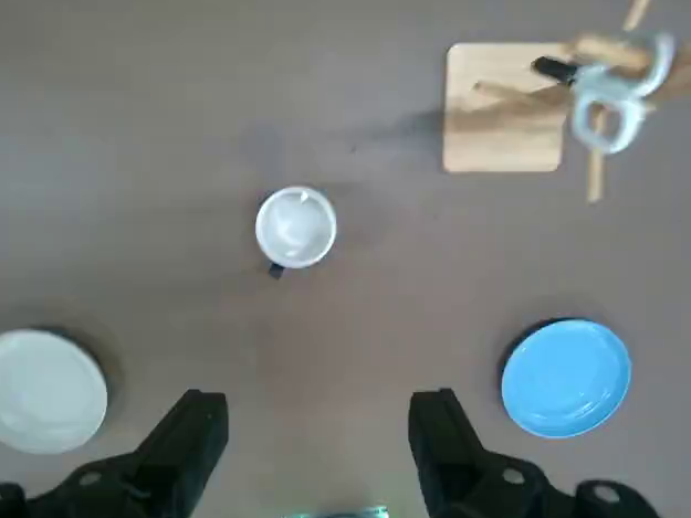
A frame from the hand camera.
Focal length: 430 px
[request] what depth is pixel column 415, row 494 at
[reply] ~72 cm
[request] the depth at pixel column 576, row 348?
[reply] ~65 cm
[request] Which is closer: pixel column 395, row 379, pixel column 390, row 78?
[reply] pixel column 390, row 78
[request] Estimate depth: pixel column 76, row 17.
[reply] ~53 cm
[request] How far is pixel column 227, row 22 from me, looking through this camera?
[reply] ~54 cm
